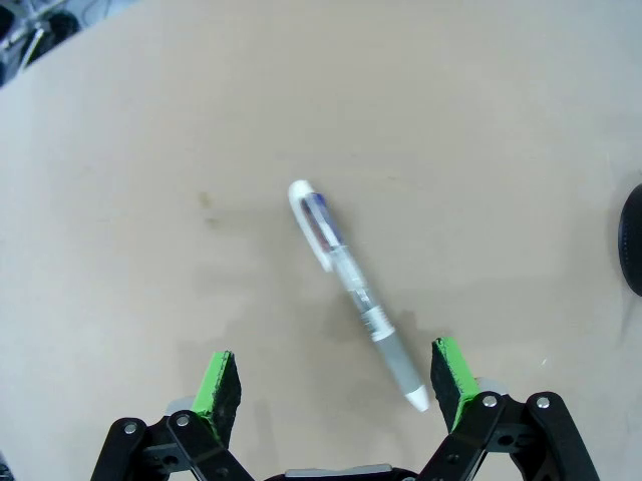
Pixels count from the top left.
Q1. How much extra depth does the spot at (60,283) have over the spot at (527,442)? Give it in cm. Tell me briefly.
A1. I'd say 11.4 centimetres.

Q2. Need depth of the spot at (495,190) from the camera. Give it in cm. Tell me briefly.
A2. Estimated at 18.2 centimetres.

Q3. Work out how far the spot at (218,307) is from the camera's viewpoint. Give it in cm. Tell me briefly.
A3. 19.4 centimetres or so.

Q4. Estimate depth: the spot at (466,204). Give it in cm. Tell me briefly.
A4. 18.4 centimetres.

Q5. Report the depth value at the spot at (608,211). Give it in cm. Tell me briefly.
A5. The depth is 17.6 centimetres.

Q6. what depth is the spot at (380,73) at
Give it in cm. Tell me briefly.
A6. About 18.5 centimetres from the camera.

